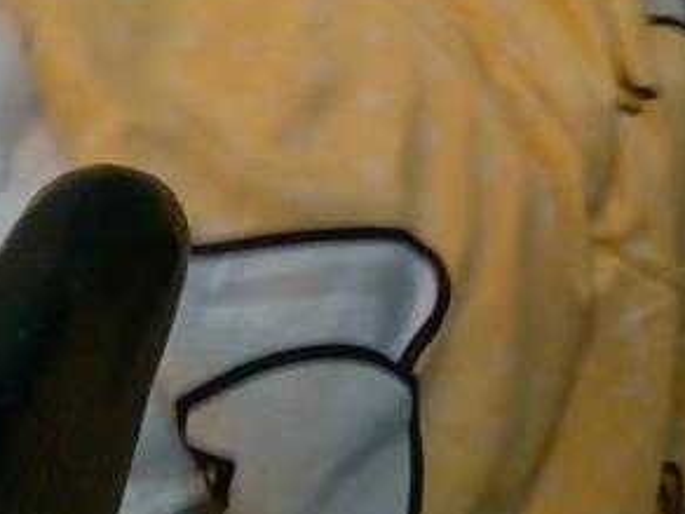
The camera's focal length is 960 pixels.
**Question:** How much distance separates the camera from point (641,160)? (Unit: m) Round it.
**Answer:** 0.39 m

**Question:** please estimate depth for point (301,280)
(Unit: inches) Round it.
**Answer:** 13 in

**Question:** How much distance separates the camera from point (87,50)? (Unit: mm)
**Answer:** 340 mm

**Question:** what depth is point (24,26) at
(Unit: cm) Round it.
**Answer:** 35 cm

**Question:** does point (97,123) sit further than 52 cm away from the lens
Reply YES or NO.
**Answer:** NO

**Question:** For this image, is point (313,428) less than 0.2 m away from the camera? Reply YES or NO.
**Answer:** NO

